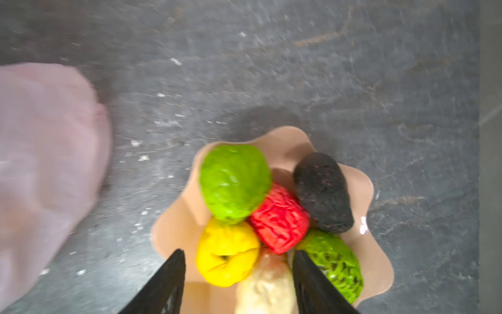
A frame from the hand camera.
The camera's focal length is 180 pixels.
Is the gap between the fingertips and the plastic bag located at column 55, row 122 smaller than 10 cm?
Answer: No.
Need the left-right offset of the dark speckled avocado located at column 319, row 179 wrt the fingertips.
Answer: Right by 7.4 cm.
Measured only along the gripper's pointing direction, how far away from the fingertips is the dark speckled avocado located at column 319, row 179?
Answer: 8.1 cm.
